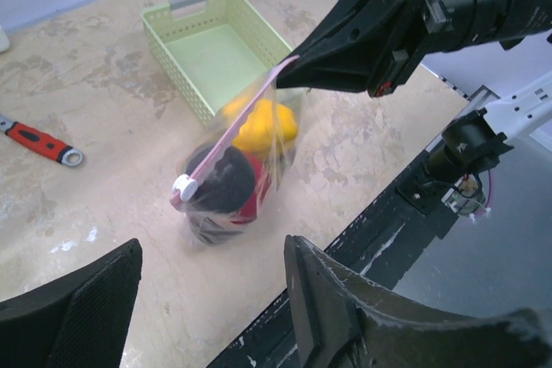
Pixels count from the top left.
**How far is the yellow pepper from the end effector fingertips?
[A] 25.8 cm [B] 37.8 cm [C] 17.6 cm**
C

